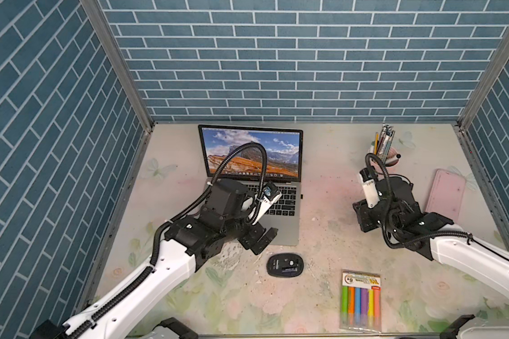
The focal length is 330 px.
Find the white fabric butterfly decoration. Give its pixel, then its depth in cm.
(154, 170), 109.9 cm
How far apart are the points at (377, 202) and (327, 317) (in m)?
0.332
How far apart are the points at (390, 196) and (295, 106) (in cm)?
64.2
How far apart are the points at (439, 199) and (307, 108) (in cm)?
54.0
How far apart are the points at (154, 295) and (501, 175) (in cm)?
106.2
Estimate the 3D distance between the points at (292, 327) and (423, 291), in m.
0.349
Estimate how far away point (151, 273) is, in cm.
48.8
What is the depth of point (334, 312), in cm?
82.4
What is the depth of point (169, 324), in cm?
66.8
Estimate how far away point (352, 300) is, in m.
0.827
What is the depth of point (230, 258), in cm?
90.9
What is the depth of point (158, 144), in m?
1.188
